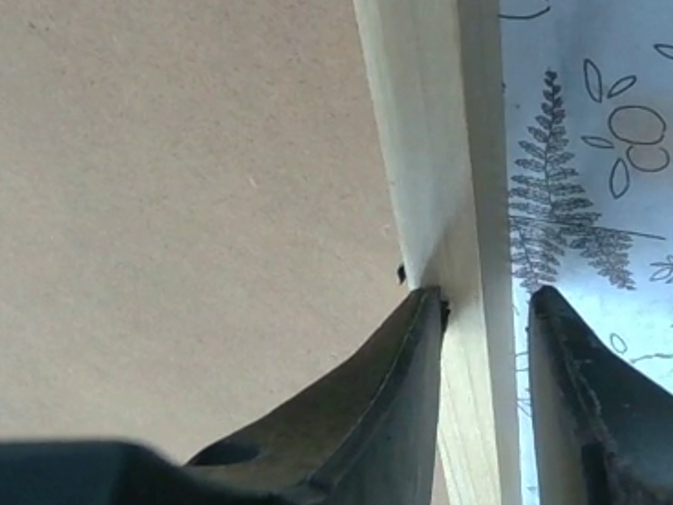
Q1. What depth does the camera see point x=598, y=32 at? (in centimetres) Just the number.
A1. 10.8

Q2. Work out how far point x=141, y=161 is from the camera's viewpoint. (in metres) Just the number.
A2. 0.174

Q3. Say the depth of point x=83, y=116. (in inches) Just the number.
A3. 6.7

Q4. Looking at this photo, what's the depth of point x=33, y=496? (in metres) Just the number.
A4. 0.036

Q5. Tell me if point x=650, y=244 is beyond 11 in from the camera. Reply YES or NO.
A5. NO.

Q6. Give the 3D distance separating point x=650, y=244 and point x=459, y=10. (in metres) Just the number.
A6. 0.057

